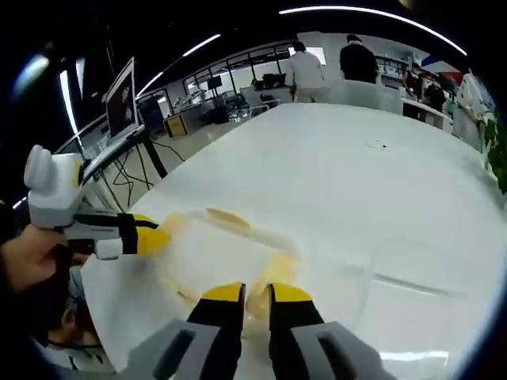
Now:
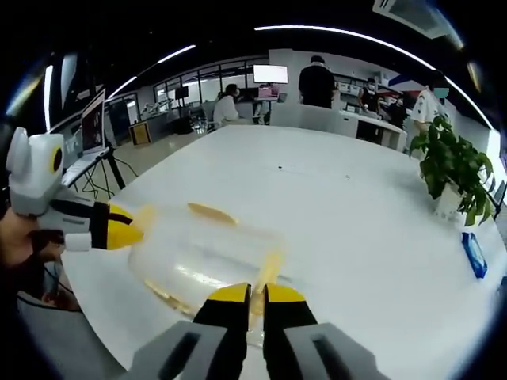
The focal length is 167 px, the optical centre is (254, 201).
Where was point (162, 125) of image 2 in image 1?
[198, 116]
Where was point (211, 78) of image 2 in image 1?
[240, 68]
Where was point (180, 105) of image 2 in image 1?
[214, 96]
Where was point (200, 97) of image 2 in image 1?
[233, 87]
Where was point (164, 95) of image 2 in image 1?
[195, 87]
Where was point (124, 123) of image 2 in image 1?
[157, 117]
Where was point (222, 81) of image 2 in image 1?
[253, 68]
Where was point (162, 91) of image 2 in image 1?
[193, 84]
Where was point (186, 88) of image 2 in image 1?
[218, 77]
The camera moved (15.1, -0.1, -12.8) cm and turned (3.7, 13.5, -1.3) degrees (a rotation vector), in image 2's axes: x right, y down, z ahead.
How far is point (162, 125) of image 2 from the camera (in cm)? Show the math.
Same point in image 1: (198, 116)
Lens distortion: too large to triangulate
Depth ≈ 361.0 cm
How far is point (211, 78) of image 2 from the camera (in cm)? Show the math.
Same point in image 1: (240, 68)
Lens distortion: too large to triangulate
Depth ≈ 385.0 cm
